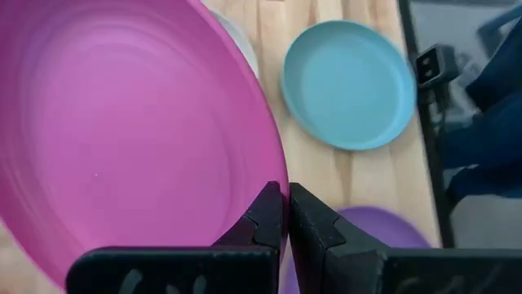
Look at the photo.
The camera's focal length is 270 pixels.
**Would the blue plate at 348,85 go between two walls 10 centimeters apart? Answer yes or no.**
no

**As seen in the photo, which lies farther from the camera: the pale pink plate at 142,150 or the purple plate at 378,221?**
purple plate

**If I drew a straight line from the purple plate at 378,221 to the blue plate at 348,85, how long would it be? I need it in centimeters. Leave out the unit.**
18.7

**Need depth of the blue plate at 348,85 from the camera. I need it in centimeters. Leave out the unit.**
37.2

